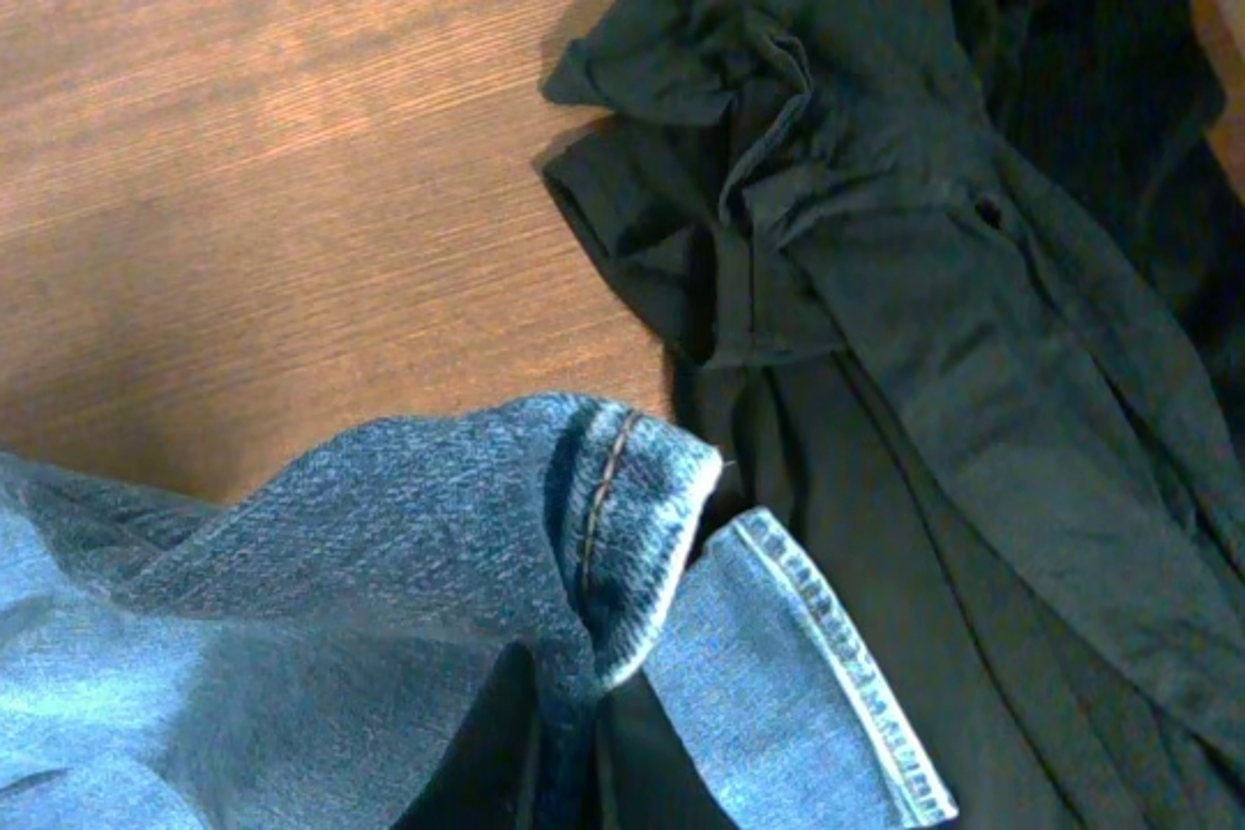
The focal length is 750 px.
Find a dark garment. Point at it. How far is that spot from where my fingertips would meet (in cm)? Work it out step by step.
Where the fingertips would meet: at (563, 687), depth ≈ 9.5 cm
Dark garment: at (948, 390), depth ≈ 29.4 cm
Ahead = object depth − fingertip depth = 29.4 − 9.5 = 19.9 cm
Right of the fingertips ≈ 15.1 cm
Down from the fingertips ≈ -4.4 cm
Straight-line distance = √(ahead² + right² + down²) = √(19.9² + 15.1² + (-4.4)²) = 25.4 cm
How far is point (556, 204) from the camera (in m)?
0.360
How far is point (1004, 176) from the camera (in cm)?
30.7
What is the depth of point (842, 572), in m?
0.301
